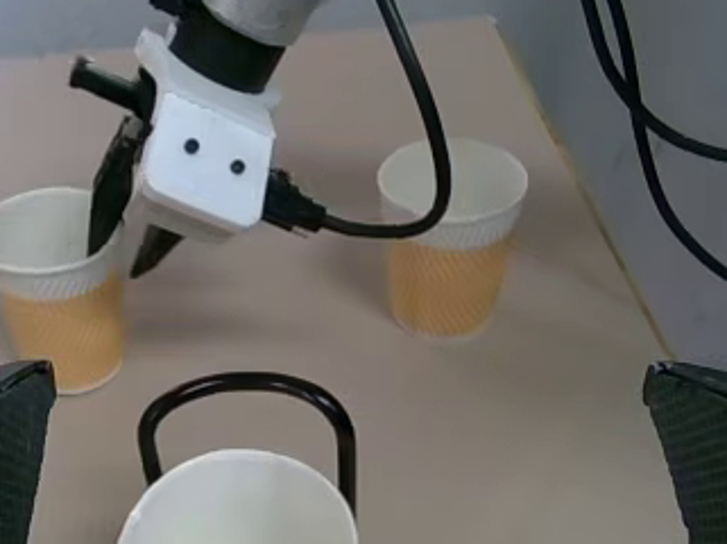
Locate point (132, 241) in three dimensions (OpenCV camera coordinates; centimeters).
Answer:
(-10.1, -1.3, 38.1)

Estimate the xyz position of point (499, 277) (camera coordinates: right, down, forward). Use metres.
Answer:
(0.065, 0.003, 0.449)

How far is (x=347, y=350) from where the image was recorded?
45.3cm

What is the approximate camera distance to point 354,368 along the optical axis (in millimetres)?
443

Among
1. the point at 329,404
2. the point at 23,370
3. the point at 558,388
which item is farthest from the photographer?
the point at 558,388

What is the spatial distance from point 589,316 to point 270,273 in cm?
17.1

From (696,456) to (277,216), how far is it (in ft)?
0.92

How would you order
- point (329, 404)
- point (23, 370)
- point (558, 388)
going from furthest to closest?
point (558, 388) > point (329, 404) > point (23, 370)

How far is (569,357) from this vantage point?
450 mm

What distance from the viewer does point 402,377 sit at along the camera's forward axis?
0.44 metres

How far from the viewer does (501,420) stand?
0.42 metres

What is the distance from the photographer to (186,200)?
329 mm

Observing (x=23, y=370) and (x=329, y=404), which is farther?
(x=329, y=404)

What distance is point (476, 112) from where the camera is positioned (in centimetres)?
62.9

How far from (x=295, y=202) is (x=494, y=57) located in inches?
14.35

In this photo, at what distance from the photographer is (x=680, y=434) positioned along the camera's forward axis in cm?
10.2

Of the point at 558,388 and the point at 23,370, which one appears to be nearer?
the point at 23,370

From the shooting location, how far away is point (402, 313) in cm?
46.3

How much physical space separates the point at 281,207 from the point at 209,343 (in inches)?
4.61

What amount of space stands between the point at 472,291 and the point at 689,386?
1.122 ft

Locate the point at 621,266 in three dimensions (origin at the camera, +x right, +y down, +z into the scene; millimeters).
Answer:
(139, -2, 504)

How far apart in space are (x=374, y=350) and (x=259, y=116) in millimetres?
149
